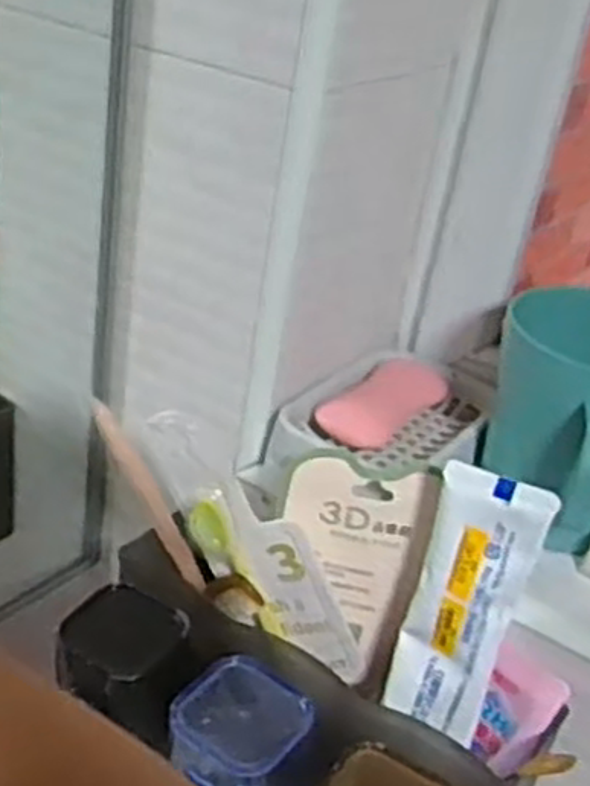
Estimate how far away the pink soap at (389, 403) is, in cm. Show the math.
Edges: (329, 440), (435, 366)
Real size ≈ 7.0 cm
Size in pixels = √((435 − 329)² + (440 − 366)²) = 129 px
Focal length ≈ 1050 px
Depth = focal length × real size / size in pixels = 1050 × 7.0 / 129 = 57.0 cm
